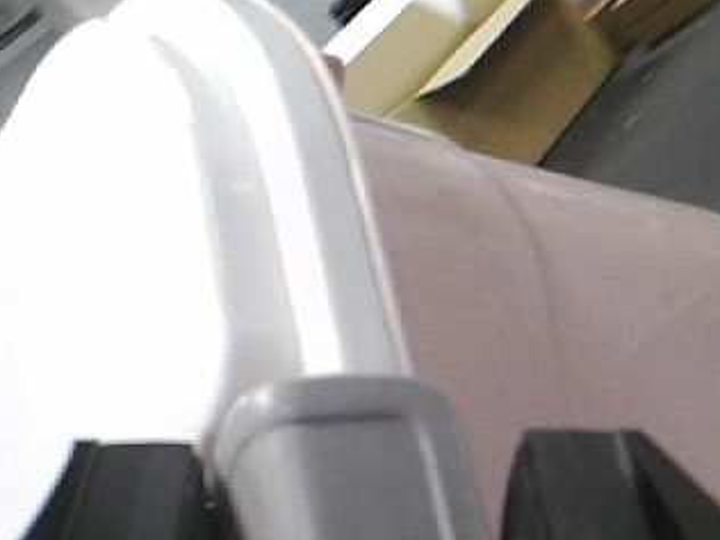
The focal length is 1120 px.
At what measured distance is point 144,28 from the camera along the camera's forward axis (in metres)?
0.178

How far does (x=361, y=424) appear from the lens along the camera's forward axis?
107mm

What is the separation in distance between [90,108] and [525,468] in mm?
104

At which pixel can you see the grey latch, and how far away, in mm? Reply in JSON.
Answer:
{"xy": [347, 502], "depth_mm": 103}

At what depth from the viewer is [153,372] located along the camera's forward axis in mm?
138

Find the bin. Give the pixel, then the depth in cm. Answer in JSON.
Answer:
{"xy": [598, 365], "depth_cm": 20.4}

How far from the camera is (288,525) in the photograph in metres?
0.103

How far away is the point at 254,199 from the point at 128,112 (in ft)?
0.110

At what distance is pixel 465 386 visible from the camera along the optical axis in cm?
17.1

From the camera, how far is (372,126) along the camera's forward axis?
18.4cm

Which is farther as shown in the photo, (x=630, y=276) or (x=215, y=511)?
(x=630, y=276)

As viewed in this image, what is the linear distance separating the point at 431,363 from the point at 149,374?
0.145 ft

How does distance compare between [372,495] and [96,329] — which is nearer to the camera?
[372,495]

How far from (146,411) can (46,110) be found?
77 millimetres

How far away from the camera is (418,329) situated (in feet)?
0.540

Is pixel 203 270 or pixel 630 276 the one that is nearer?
pixel 203 270

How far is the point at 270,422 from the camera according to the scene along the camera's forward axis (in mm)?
107

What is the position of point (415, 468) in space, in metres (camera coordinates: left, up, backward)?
(-0.005, -0.019, -0.107)

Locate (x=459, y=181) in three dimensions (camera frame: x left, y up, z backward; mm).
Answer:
(-17, 15, -193)
